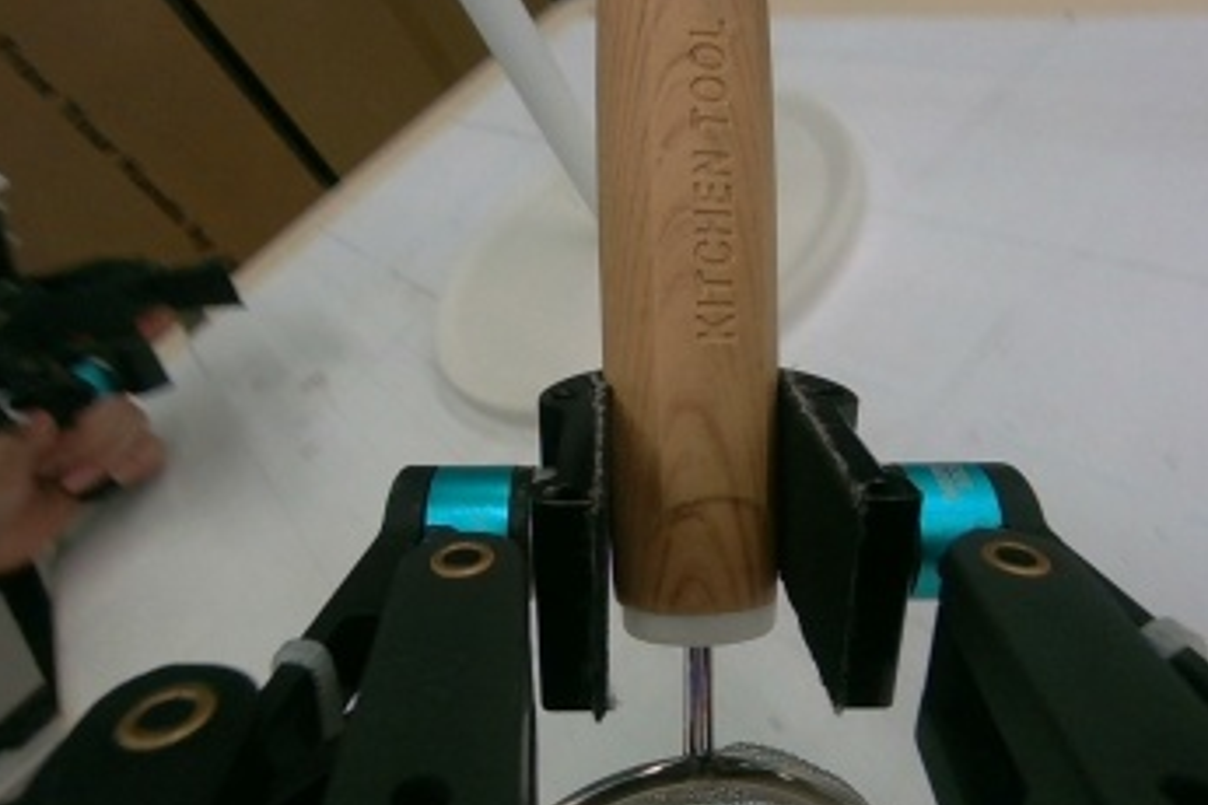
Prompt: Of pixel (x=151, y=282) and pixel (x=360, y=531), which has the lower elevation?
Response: Pixel (x=360, y=531).

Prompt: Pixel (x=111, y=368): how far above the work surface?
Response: 85 millimetres.

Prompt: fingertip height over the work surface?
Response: 112 millimetres.

